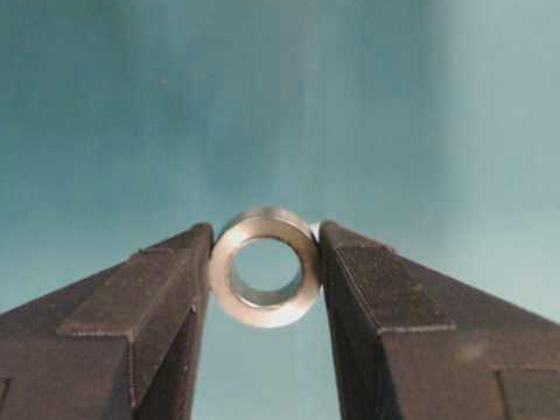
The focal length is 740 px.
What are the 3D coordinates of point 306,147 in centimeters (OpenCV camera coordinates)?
(0.7, -1.6, 19.0)

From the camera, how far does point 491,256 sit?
19.5 cm

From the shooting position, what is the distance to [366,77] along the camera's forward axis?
0.187 m

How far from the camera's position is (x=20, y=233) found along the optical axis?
194mm

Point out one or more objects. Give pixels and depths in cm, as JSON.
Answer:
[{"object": "washer", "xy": [265, 266], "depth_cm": 20.3}]

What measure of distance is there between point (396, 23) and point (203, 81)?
0.166 feet

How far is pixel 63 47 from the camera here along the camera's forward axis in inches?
7.44

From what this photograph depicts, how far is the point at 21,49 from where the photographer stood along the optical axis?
0.621ft

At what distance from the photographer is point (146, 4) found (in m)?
0.187

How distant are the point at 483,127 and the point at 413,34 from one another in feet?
0.097

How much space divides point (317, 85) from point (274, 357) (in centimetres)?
7.0

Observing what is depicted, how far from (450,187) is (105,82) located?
0.092m

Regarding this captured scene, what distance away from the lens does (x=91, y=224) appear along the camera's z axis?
7.57 inches

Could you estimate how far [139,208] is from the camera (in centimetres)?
19.3

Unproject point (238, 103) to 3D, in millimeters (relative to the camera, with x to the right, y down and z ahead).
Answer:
(-10, -27, 188)
